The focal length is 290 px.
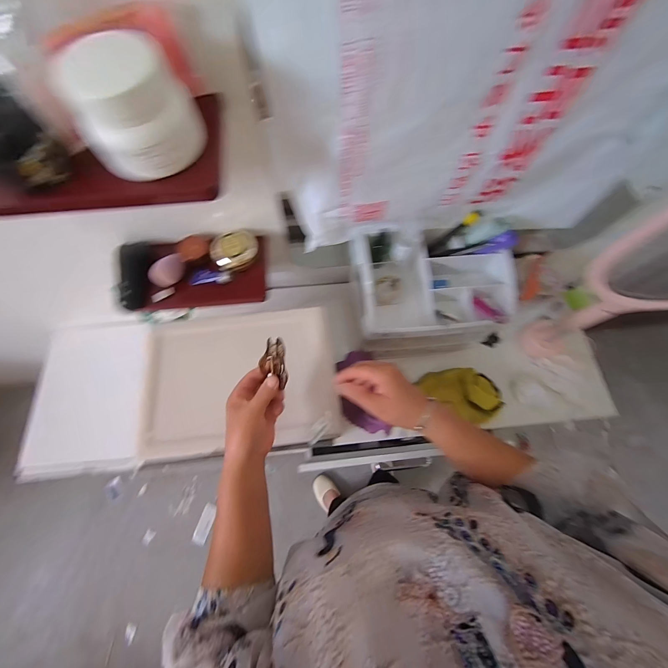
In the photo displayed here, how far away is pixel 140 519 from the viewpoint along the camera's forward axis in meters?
1.24

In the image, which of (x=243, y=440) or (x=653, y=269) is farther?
(x=653, y=269)

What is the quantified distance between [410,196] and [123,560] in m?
1.68

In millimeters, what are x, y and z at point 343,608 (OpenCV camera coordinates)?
(8, 226, 238)

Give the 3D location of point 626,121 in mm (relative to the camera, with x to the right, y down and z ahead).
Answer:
(415, -301, 410)

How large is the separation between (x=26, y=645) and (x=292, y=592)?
1672 mm

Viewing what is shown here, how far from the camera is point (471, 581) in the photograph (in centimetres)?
22.4

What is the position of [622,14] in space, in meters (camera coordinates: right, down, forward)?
(0.280, -0.310, 0.280)

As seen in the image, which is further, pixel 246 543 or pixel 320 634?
pixel 246 543

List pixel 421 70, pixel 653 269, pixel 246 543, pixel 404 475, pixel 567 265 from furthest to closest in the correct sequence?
pixel 404 475
pixel 567 265
pixel 653 269
pixel 246 543
pixel 421 70

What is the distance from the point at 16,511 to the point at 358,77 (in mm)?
2050

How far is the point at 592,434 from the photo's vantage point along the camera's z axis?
128.5 centimetres

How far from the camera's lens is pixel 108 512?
4.132 ft

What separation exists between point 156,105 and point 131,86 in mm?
19

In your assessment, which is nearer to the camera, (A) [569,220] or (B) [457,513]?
(B) [457,513]

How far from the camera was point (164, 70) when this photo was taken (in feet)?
0.80

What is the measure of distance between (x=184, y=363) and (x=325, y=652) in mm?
438

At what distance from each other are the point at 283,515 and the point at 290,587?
1.16m

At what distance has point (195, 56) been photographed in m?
0.28

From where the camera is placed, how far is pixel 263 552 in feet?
1.18

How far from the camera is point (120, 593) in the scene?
3.750 feet

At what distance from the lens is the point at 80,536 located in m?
1.27

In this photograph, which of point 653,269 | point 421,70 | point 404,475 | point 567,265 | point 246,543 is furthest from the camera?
point 404,475
